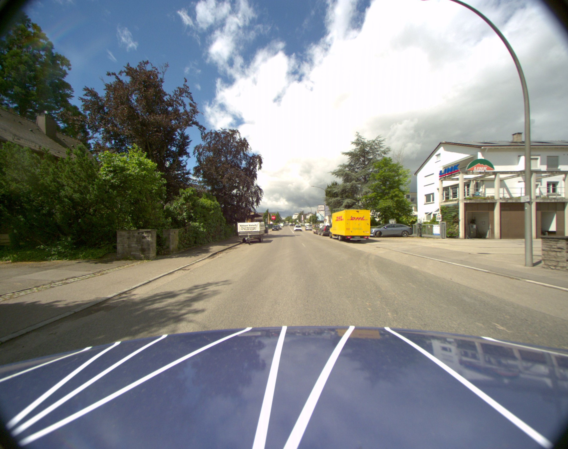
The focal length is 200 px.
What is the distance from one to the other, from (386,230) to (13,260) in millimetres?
25963

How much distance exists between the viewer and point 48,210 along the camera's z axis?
7786mm

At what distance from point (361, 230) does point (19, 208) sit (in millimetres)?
19603

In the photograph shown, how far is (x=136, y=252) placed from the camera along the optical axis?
890 cm

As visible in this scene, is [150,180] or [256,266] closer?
[256,266]

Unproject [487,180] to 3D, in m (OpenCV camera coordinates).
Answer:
(21.81, -5.00, 21.45)

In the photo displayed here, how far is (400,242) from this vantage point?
1731cm

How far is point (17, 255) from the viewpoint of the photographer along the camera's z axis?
8.41 metres

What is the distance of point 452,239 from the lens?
64.9ft

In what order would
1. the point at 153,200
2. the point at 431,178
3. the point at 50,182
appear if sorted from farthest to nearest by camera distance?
the point at 431,178
the point at 153,200
the point at 50,182

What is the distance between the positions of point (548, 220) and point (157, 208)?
3407 cm

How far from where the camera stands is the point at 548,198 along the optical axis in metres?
19.3

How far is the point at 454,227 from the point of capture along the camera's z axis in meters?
19.6

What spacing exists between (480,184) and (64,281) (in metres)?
32.8

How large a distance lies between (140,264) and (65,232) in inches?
127

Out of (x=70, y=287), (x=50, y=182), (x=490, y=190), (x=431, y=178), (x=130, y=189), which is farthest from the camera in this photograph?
(x=431, y=178)

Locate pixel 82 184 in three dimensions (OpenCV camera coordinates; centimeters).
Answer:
(-831, -172, 818)

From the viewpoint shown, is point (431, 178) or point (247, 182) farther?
point (431, 178)

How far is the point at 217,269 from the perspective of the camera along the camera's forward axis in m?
7.87

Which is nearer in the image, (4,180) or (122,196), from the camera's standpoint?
(4,180)

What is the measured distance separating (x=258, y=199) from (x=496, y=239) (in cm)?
2432

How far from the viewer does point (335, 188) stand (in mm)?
30603

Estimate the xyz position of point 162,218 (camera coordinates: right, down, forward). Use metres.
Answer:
(-6.89, -0.44, 11.22)
